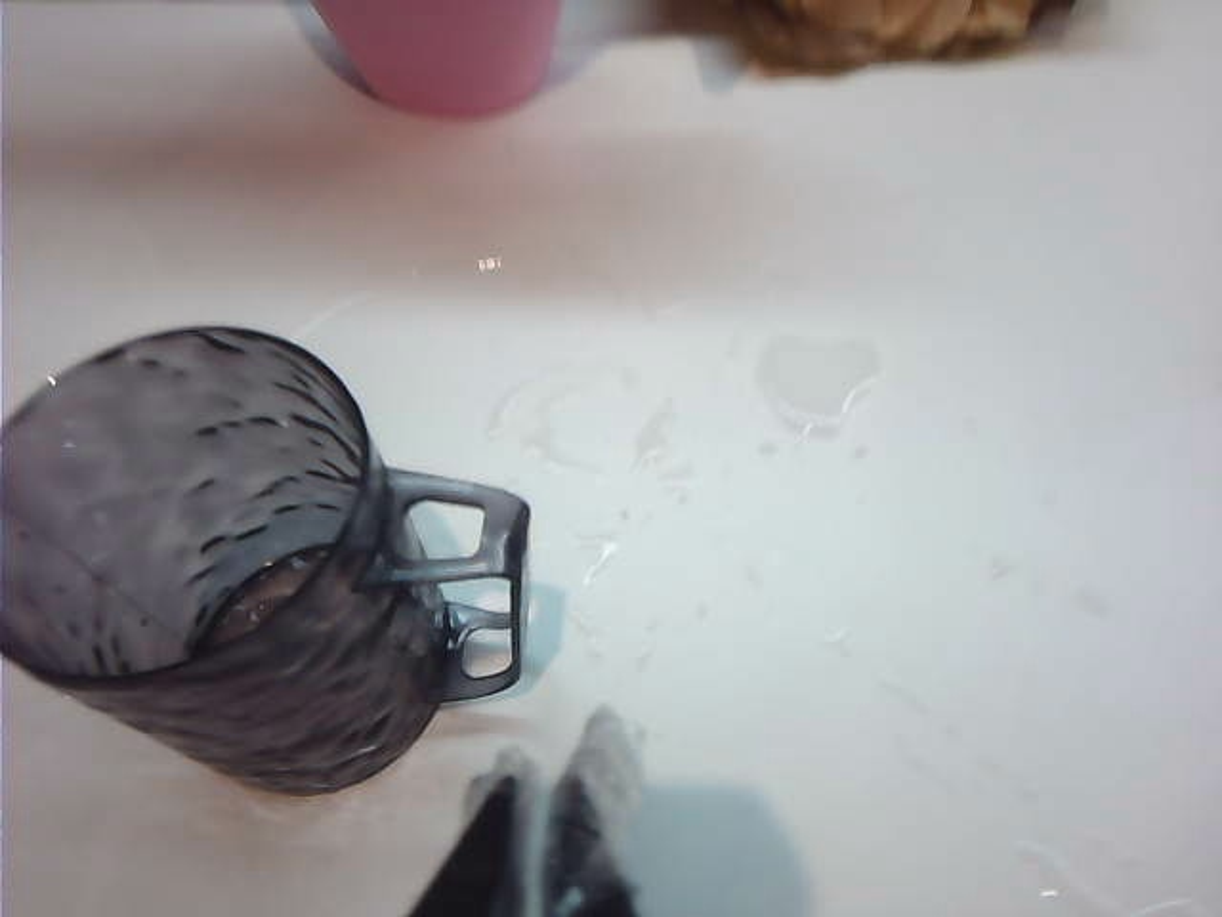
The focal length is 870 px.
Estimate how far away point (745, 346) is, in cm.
30.1
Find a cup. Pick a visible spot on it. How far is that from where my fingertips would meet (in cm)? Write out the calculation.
Where the fingertips would meet: at (540, 793), depth ≈ 9.6 cm
Cup: at (222, 581), depth ≈ 23.4 cm
Forward = object depth - fingertip depth = 23.4 - 9.6 = 13.8 cm
Right of the fingertips ≈ -9.8 cm
Down from the fingertips ≈ -0.3 cm
Distance = √(forward² + right² + down²) = √(13.8² + (-9.8)² + (-0.3)²) = 16.9 cm
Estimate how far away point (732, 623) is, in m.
0.249
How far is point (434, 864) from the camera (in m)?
0.219
